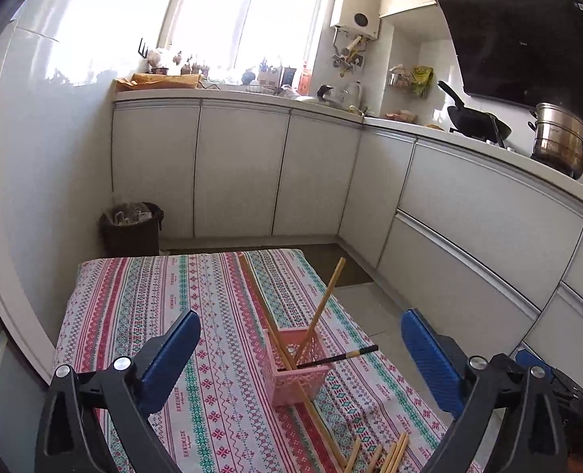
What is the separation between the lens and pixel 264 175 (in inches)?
43.90

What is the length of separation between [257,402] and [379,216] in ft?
3.190

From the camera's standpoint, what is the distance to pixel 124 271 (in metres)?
0.473

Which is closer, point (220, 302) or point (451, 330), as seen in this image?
point (220, 302)

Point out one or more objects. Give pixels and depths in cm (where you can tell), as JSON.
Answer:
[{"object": "dark waste bin", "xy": [130, 230], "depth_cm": 74.4}, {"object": "pink mesh basket", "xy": [299, 376]}, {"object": "black-handled chopstick", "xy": [339, 357]}]

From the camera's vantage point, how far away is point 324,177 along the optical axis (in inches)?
48.10

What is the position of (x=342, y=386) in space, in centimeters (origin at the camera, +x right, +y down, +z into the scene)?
(7.9, 23.9, 33.6)

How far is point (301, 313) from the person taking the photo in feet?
1.586

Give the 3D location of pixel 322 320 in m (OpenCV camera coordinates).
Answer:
(0.062, 0.168, 0.472)

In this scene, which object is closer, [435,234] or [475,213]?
[475,213]

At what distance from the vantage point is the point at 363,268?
1.263 metres

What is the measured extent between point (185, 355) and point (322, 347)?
0.240m

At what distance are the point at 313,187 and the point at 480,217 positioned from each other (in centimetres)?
80.7

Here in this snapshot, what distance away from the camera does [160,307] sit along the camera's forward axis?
1.375ft

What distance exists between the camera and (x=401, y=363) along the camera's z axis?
28.58 inches

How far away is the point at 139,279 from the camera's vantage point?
467 mm

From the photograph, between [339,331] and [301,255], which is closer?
[339,331]

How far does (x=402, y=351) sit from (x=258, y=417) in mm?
707
